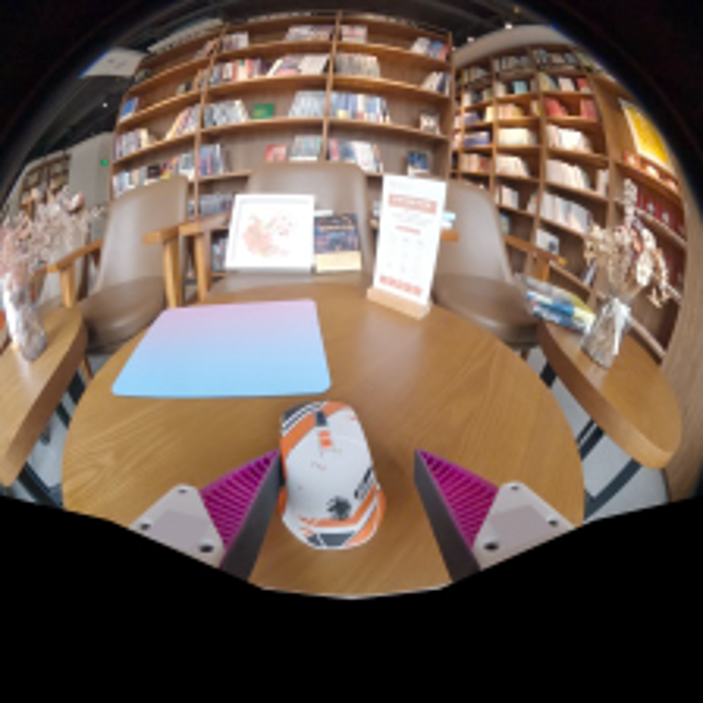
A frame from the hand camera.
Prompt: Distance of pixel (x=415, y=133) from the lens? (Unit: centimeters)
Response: about 142.7 centimeters

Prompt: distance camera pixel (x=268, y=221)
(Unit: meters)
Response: about 0.819 meters

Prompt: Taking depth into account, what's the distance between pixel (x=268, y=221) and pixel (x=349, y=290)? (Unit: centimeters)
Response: about 54.3 centimeters

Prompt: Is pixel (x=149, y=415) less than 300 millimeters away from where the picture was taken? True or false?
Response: true

